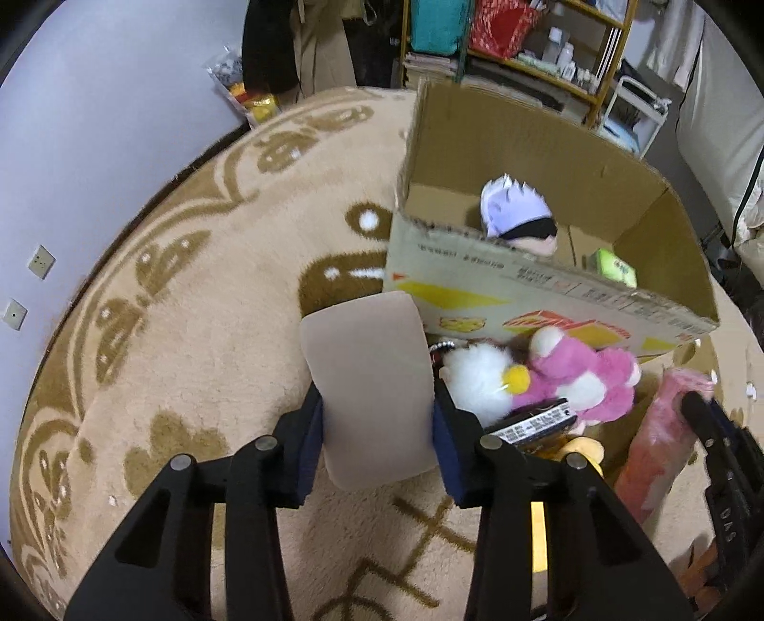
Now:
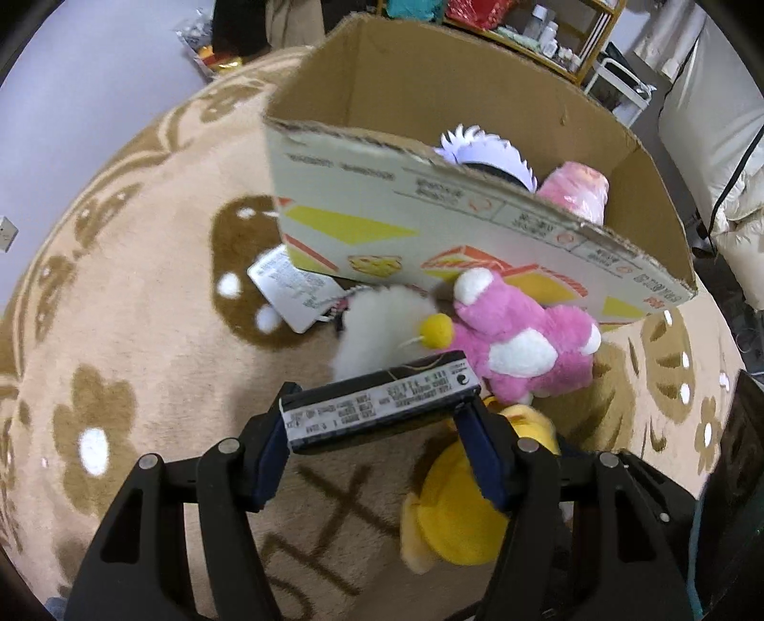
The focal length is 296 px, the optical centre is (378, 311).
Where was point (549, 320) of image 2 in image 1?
[602, 363]
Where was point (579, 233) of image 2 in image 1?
[629, 298]
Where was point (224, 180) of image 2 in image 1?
[302, 237]
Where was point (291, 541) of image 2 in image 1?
[383, 564]
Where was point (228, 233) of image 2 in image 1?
[317, 293]
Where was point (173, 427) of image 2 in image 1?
hidden
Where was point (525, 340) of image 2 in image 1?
[583, 381]
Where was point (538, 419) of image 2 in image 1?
[588, 443]
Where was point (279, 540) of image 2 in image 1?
[371, 563]
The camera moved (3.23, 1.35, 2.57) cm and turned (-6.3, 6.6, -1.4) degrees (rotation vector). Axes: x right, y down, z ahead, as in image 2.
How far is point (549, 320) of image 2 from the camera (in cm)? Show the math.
Match in image 1: (602, 363)
Lens distortion: too large to triangulate
Depth ≈ 13.3 cm
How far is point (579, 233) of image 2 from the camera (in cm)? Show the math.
Match in image 1: (629, 298)
Lens distortion: too large to triangulate
Depth ≈ 8.8 cm
